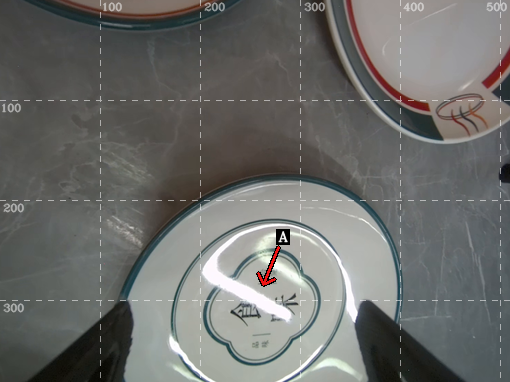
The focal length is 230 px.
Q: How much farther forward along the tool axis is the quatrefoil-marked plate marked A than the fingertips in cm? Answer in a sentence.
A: Along where the gripper points, the separation between its tips and the quatrefoil-marked plate marked A is 6.0 cm.
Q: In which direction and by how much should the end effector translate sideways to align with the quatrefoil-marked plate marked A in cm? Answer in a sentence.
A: The side-to-side move that centers the gripper on the quatrefoil-marked plate marked A is 1.5 cm to the right.
